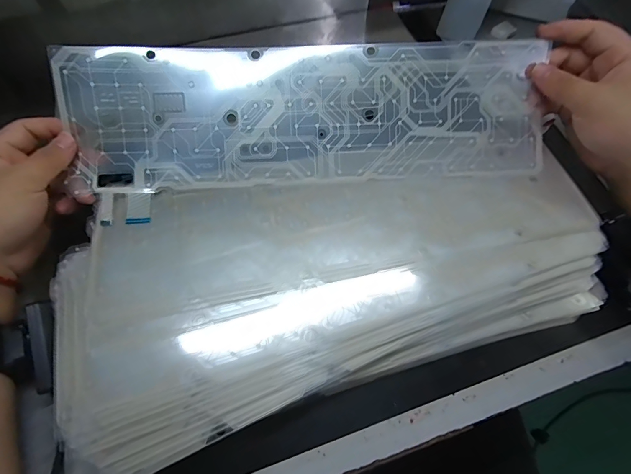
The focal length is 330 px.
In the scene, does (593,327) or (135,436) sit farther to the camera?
(593,327)

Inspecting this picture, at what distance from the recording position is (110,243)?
0.918ft

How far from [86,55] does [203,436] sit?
0.318 meters

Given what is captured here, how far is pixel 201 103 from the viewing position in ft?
0.973

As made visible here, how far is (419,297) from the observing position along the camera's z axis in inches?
10.35

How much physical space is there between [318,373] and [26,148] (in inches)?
11.98

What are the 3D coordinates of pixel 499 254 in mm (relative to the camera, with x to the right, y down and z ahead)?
(156, 15, 281)

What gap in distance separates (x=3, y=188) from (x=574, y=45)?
1.596ft

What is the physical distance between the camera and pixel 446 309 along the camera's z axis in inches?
10.40

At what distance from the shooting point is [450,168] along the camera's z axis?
0.310 metres

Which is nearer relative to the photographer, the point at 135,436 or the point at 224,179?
the point at 135,436

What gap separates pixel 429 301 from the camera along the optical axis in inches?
10.30

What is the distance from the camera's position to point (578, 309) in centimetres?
29.8

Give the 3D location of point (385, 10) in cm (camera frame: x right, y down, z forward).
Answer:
(10.0, -32.7, 47.8)

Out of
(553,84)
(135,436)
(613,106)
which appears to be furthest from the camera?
(553,84)

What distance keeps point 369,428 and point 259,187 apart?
0.224 meters

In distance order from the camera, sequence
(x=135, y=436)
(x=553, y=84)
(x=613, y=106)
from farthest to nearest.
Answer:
(x=553, y=84)
(x=613, y=106)
(x=135, y=436)

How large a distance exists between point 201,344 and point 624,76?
389 millimetres

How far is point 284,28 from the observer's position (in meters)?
0.443

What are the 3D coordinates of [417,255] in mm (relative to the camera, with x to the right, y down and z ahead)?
(86, 16, 279)

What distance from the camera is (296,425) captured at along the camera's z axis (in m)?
0.270

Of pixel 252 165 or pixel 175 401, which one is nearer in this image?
pixel 175 401

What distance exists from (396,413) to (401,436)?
17mm
